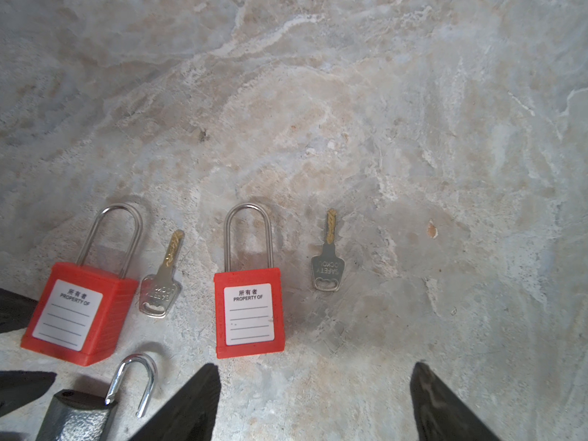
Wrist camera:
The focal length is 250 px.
To slide the shackle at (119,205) toward the key at (327,265), which way should I push it, right or left, from the camera's view?
right
Shifting the gripper to the camera's left: is that moving closer to the red padlock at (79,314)?
yes
Using only one horizontal arrow key, which one, right or left, walks a crosshair from the key at (327,265) onto the shackle?
left
Judged from the camera's view, is the sentence 'the red padlock is not on the gripper's right' true or false?
true
